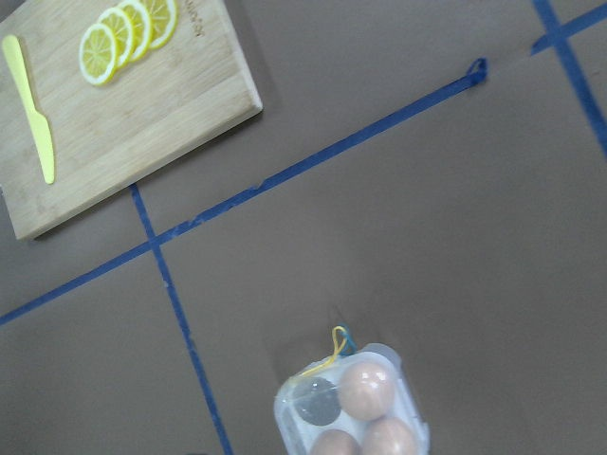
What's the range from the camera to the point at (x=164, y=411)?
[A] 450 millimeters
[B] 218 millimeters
A
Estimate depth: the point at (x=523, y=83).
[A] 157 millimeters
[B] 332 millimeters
B
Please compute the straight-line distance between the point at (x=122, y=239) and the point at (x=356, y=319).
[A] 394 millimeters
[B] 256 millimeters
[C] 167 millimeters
B
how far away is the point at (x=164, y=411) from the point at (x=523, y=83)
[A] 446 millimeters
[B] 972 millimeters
A
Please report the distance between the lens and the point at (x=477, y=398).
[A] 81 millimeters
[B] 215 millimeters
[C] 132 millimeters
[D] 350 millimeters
D
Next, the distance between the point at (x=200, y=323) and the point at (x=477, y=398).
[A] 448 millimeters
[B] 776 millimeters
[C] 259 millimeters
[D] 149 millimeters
C
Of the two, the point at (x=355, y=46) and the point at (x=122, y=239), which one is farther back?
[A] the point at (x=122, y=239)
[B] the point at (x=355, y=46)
A
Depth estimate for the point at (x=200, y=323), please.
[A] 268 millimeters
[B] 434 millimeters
B
